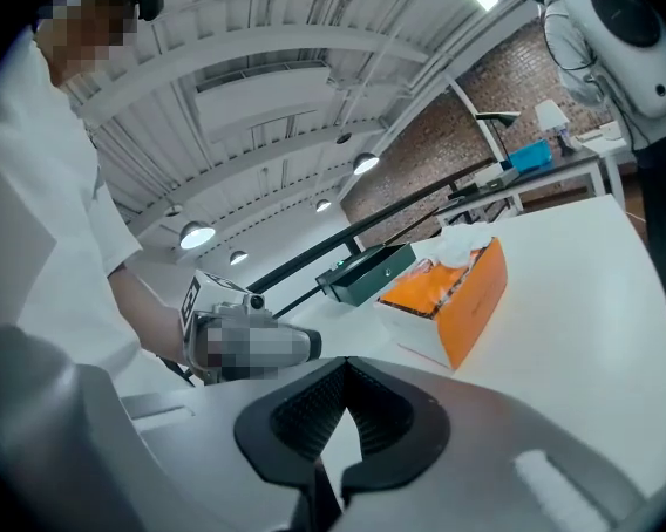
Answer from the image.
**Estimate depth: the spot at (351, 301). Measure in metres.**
The depth of the spot at (351, 301) is 0.45 m.

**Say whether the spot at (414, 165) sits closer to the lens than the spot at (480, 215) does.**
Nope

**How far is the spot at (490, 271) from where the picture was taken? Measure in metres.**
The camera sees the spot at (490, 271) at a depth of 0.15 m.

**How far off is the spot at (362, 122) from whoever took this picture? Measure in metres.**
The z-distance from the camera to the spot at (362, 122) is 3.28 m.

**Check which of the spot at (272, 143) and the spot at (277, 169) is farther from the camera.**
From the camera's viewpoint, the farther of the spot at (272, 143) and the spot at (277, 169) is the spot at (277, 169).

